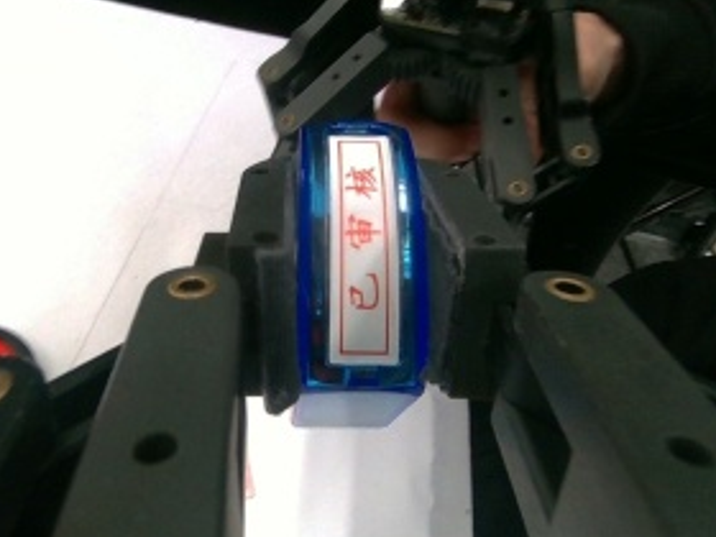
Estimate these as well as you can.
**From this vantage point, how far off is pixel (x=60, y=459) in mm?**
61 millimeters

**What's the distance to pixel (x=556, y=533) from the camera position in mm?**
69 millimeters

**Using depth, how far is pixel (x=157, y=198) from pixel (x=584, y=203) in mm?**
312 millimeters

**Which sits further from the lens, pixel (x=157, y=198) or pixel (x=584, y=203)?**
Pixel (x=584, y=203)

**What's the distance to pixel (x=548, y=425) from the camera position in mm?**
79 millimeters

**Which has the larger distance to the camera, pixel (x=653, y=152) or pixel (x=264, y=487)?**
Pixel (x=653, y=152)

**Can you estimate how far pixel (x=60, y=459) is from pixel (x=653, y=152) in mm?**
404 millimeters

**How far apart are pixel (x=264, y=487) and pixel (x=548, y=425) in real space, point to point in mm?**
189 millimeters

